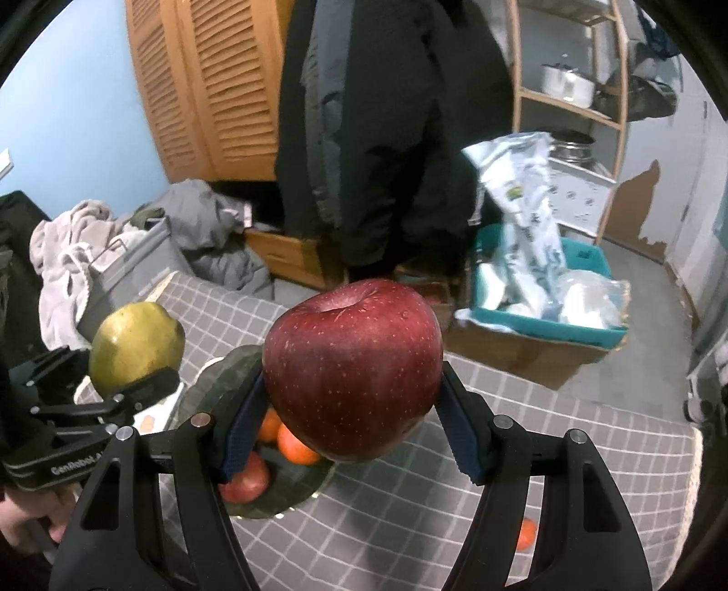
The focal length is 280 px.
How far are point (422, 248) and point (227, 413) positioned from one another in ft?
2.07

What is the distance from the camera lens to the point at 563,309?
42.9cm

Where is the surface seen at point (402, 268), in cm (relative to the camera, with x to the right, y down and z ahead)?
(16.3, -8.1, 89.3)

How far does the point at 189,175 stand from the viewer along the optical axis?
0.88 metres

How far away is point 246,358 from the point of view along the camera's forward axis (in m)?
0.37

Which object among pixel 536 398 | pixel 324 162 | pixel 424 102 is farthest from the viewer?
pixel 324 162

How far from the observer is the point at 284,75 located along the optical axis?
1.511 ft

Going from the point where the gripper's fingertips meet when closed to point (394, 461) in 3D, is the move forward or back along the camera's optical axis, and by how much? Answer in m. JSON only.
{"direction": "forward", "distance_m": 0.144}

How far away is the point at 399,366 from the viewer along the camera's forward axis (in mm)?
79

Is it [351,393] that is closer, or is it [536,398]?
[351,393]

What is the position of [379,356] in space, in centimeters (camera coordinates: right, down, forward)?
(0.8, 1.8, 7.8)

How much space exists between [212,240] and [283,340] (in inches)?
33.18

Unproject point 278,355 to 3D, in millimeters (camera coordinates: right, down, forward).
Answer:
(-24, 20, 89)

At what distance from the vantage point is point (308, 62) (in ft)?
1.35

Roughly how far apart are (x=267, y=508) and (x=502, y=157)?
59.9 cm

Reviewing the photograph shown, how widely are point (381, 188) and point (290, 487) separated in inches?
19.92

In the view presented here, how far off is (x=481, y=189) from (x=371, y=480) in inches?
17.82

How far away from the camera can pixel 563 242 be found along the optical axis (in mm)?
538

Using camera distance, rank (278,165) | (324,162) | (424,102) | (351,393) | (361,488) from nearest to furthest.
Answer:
(351,393), (361,488), (424,102), (324,162), (278,165)

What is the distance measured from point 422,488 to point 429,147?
563 mm

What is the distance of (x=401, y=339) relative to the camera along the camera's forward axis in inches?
3.22

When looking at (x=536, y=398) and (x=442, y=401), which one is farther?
(x=536, y=398)

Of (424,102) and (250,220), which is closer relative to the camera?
(424,102)

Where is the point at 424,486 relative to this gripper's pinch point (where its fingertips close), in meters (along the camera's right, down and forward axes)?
(0.080, 0.178, 0.123)

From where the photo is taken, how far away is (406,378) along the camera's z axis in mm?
79

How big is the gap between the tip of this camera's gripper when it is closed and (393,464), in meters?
0.21

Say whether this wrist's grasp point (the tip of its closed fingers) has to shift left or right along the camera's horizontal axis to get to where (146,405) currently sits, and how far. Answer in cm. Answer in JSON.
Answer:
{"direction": "left", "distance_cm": 11.9}
